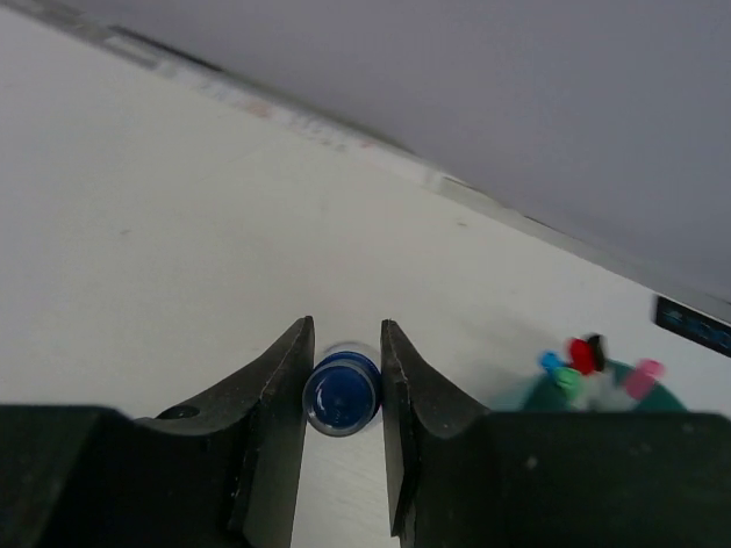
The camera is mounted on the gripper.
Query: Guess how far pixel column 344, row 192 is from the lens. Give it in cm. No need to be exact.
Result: approximately 44 centimeters
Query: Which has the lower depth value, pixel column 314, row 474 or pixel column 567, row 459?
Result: pixel column 567, row 459
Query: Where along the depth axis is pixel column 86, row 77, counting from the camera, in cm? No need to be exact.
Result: approximately 44 centimeters
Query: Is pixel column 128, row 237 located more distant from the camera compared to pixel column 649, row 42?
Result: yes
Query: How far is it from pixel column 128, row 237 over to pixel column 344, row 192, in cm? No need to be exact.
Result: approximately 20 centimeters
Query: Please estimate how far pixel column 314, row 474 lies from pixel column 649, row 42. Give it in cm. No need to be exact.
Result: approximately 39 centimeters
